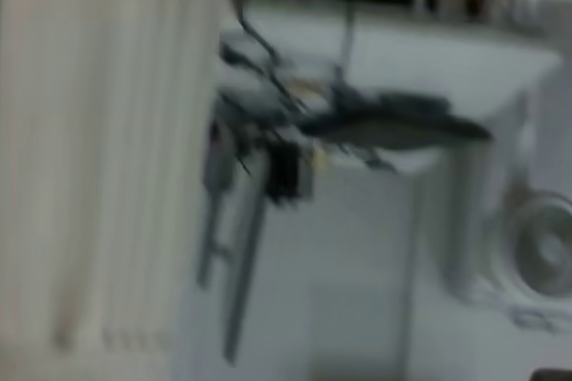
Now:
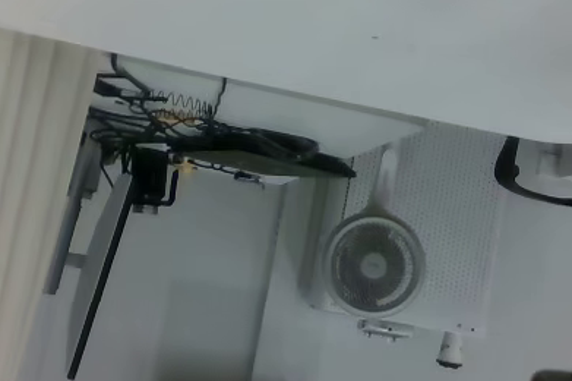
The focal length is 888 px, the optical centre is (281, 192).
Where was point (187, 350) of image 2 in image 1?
[338, 355]
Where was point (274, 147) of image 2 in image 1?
[407, 122]
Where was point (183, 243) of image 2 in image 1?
[323, 247]
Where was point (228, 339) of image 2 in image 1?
[378, 340]
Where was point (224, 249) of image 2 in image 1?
[365, 250]
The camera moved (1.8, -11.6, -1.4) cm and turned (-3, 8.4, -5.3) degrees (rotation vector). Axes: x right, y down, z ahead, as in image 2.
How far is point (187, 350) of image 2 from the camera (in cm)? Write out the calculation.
In image 1: (338, 355)
Lens distortion: small
Without the rotation = (338, 355) rotated by (3, -8.4, 5.3) degrees = (195, 306)
Disparity in y = 306 - 350 = -44 px
Pixels from centre = 306 - 192 = 114 px
Depth = (focal length * move down - pixels from centre * move ahead) / disparity = (888 * (-11.6) - 114 * (-1.4)) / (-44) = (-10300.8 - (-159.6)) / (-44) = -10141.2 / (-44) = 230.5 cm
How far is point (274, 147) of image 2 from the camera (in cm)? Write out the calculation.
In image 1: (407, 122)
Lens distortion: small
Without the rotation = (407, 122) rotated by (3, -8.4, 5.3) degrees = (284, 82)
Disparity in y = 82 - 147 = -65 px
Pixels from centre = 82 - 192 = -110 px
Depth = (focal length * move down - pixels from centre * move ahead) / disparity = (888 * (-11.6) - (-110) * (-1.4)) / (-65) = (-10300.8 - 154) / (-65) = -10454.8 / (-65) = 160.8 cm
